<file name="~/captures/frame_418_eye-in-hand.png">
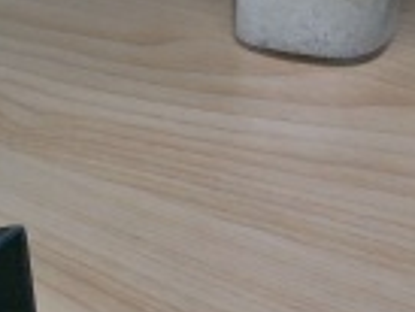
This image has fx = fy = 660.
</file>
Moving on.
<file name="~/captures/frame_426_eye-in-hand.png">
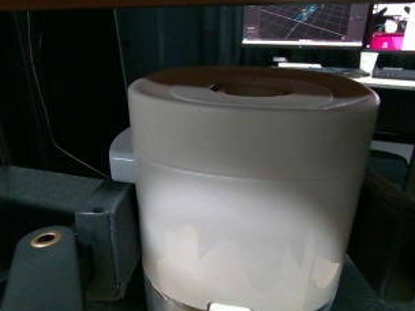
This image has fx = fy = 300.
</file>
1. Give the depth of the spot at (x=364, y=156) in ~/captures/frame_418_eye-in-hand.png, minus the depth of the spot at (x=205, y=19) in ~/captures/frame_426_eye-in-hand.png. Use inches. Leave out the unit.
-53.8
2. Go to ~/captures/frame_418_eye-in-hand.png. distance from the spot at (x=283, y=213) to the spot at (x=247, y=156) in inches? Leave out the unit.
1.4
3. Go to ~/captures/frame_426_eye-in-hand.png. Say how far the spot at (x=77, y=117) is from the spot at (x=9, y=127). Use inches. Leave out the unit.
10.2
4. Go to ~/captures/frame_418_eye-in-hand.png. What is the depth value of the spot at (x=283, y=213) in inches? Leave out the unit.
8.7
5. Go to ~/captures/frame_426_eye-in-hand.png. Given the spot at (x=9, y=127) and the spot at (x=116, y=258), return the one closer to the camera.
spot at (x=116, y=258)
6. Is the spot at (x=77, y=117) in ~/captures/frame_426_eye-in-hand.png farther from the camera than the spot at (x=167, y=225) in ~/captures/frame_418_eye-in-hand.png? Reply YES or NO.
YES
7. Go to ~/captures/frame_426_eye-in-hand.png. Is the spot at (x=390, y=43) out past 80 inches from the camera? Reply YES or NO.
NO
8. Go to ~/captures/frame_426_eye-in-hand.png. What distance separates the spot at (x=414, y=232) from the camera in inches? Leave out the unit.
2.7
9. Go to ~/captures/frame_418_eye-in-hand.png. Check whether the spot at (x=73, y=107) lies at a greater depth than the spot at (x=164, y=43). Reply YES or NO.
NO
